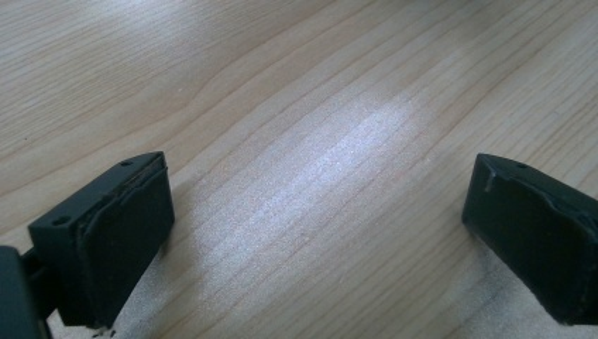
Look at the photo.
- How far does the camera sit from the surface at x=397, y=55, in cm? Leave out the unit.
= 12.5
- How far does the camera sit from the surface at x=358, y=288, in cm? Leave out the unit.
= 9.1
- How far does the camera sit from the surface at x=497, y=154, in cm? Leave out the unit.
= 10.9
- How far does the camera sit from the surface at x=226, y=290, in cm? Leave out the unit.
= 9.0
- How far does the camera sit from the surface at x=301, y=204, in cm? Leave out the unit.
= 10.0
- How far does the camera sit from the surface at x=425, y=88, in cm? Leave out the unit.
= 11.9
